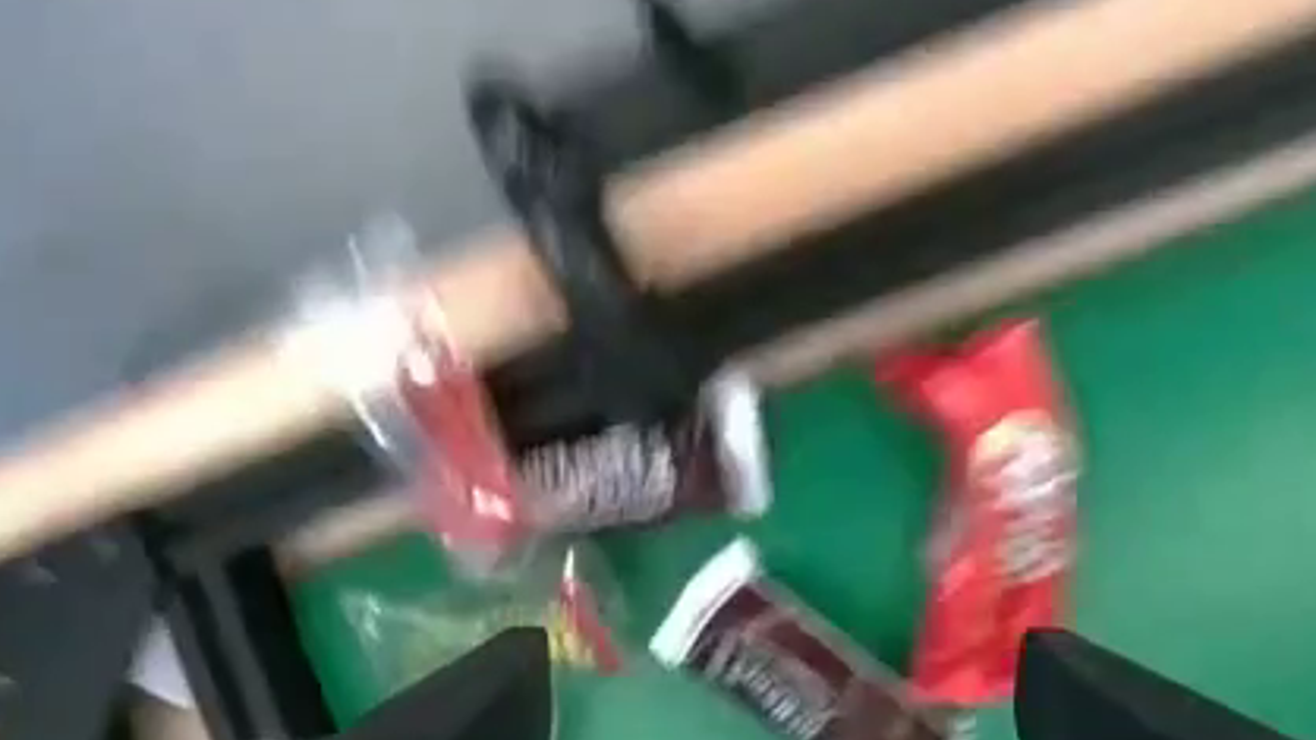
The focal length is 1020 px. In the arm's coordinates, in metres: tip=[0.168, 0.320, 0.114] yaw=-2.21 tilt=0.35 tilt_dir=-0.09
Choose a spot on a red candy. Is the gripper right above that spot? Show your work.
Red candy: at (983, 388)
Going straight down, the gripper lands at: (854, 563)
Error right in the picture: about 0.027 m
Error up in the picture: about 0.037 m
Picture right, in the arm's axes = (cos(yaw), sin(yaw)) = (cos(-2.21), sin(-2.21)) = (-0.597, -0.803)
Picture up, in the arm's axes = (-sin(yaw), cos(yaw)) = (0.803, -0.597)
Move = error right * picture right + error up * picture up = 0.027 * (-0.597, -0.803) + 0.037 * (0.803, -0.597) = (0.014, -0.044) m
Goal = tip + move = (0.168, 0.320) + (0.014, -0.044) = (0.182, 0.276) m
Length of the move = sqrt(0.014^2 + (-0.044)^2) = 0.046 m
Lined up (within 0.02 m)? 0.046 >= 0.02, so no
